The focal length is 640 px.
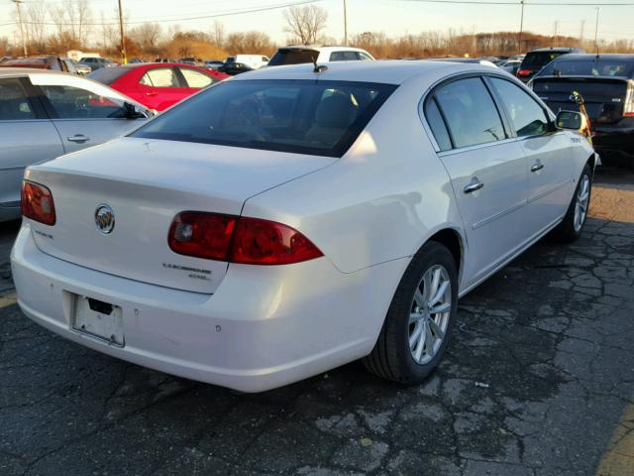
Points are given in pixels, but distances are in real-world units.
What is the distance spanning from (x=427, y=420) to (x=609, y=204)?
5.11 metres

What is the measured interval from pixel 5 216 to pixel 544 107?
4.54 m

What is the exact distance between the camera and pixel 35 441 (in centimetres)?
264

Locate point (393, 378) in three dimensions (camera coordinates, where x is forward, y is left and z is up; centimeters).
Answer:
(296, -36, -65)

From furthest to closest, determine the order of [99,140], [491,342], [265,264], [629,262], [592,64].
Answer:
[592,64]
[99,140]
[629,262]
[491,342]
[265,264]

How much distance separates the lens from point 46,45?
76.4 meters

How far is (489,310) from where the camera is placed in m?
4.05

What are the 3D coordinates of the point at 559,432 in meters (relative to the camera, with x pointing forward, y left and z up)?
(2.70, -1.02, -0.82)

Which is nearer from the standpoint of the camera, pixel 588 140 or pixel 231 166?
pixel 231 166

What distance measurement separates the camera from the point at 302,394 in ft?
9.89

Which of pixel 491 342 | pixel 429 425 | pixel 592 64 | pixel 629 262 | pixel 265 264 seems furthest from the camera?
pixel 592 64

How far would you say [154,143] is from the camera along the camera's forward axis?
3.10 metres

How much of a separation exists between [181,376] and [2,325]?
6.29 ft

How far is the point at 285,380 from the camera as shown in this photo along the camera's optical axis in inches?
94.1

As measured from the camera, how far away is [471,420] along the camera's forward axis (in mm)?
2789

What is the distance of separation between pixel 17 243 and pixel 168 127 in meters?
0.94

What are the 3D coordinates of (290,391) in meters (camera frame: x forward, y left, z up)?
(3.04, 0.12, -0.73)

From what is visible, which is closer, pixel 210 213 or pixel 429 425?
pixel 210 213

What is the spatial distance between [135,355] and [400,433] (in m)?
1.14

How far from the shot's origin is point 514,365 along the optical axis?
331 centimetres

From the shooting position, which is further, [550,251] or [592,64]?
[592,64]

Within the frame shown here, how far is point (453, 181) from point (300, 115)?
82 centimetres

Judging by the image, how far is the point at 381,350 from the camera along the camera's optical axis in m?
2.86
